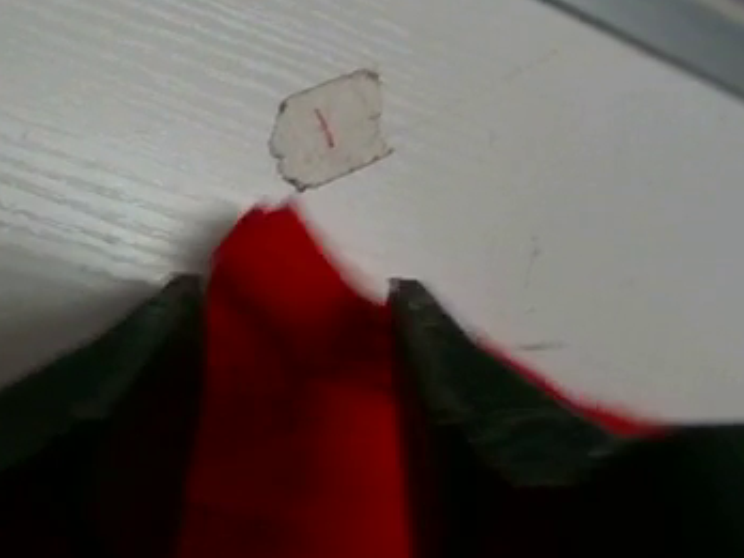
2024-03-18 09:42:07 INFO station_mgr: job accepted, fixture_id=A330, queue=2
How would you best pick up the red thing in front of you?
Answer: Pinch its raised fold gently
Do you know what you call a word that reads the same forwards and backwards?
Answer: A word that reads the same in both directions is called a palindrome.
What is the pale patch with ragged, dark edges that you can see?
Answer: A worn sticker or label
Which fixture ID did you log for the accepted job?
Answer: The fixture ID in the log is A330.
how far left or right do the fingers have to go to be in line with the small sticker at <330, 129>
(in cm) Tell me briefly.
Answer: Looks like 0.6 centimeters right.
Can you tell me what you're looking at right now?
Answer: My dark gripper fingers are around some red, cloth-like material on a white surface, with a worn pale sticker just beyond it.
